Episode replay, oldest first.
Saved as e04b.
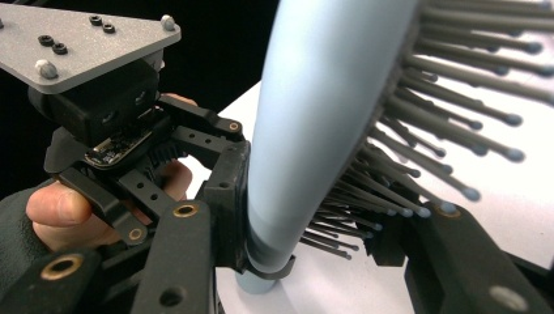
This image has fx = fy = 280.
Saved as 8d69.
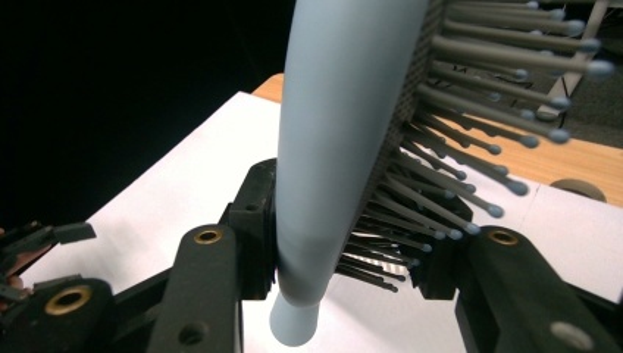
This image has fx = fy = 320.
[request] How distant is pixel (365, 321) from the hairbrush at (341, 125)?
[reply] 11.2 in.
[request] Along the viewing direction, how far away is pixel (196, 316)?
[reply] 2.0 in.
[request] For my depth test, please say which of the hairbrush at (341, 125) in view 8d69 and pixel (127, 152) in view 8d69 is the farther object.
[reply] Pixel (127, 152) in view 8d69.
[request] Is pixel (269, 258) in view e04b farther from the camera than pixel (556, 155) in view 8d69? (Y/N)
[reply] N.
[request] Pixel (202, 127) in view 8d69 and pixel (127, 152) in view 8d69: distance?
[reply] 26.9 in.
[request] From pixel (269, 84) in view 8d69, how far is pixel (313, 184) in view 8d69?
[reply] 24.5 in.
